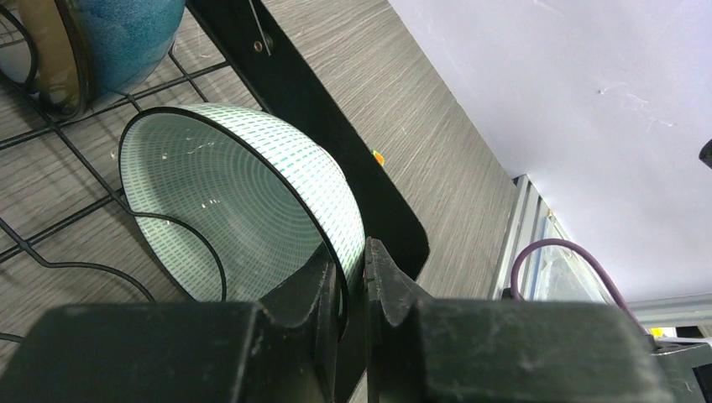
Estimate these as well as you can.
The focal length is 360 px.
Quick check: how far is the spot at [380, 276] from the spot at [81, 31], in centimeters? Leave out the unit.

11.5

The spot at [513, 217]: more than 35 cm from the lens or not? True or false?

true

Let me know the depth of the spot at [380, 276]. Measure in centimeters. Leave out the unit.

9.9

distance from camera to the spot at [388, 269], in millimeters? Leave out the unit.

105

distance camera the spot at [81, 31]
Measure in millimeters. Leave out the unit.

108

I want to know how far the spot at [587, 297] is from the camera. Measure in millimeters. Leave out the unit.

528

